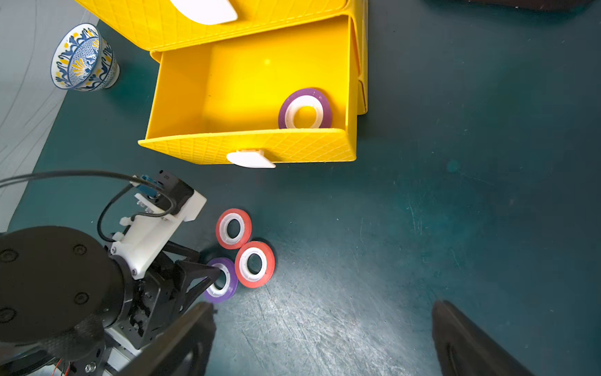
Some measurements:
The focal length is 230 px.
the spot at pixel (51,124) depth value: 52.1 cm.
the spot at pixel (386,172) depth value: 27.9 cm.
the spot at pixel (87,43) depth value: 47.2 cm.
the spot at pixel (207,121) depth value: 27.4 cm.
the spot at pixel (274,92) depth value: 25.3 cm.
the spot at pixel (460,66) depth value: 27.4 cm.
